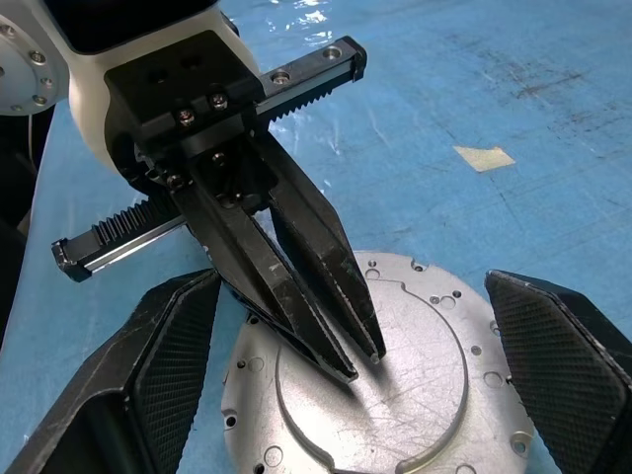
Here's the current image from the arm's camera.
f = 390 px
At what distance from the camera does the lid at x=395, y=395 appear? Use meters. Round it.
0.11 m, roughly.

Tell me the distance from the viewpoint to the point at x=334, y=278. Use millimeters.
102 mm or so.

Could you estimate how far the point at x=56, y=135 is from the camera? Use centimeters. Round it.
Roughly 32 cm.

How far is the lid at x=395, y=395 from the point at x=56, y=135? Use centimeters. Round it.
About 34 cm.

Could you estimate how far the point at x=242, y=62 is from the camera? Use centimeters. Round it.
I'd say 11 cm.

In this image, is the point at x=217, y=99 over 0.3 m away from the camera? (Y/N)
N

